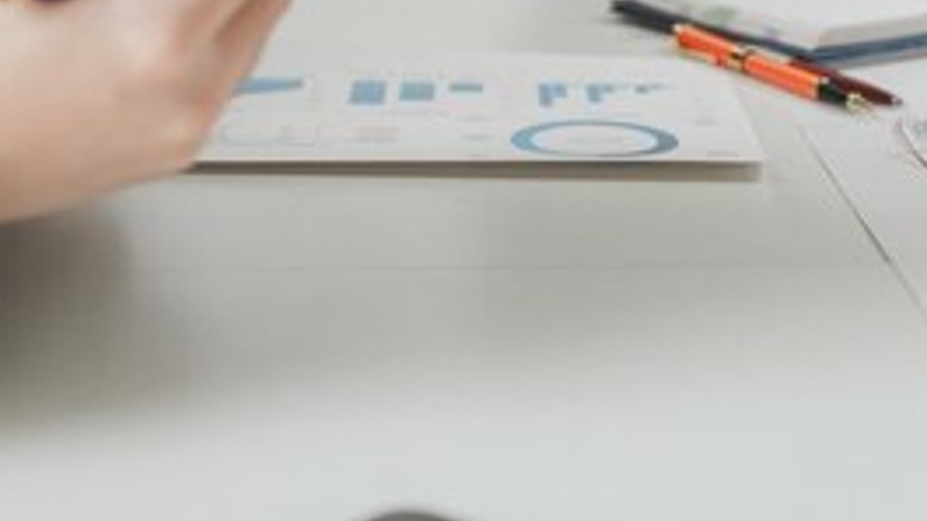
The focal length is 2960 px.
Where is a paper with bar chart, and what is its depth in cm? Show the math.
Pixel: (480, 110)
Endpoints: (222, 117), (746, 124)
Size in pixels = sqrt((746 - 222)^2 + (124 - 117)^2) = 524 px
Real size: about 19.5 cm
Depth = focal length * real size / size in pixels = 2960 * 19.5 / 524 = 110.2 cm
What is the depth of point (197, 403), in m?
0.83
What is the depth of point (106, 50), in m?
0.77
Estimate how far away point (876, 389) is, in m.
0.84
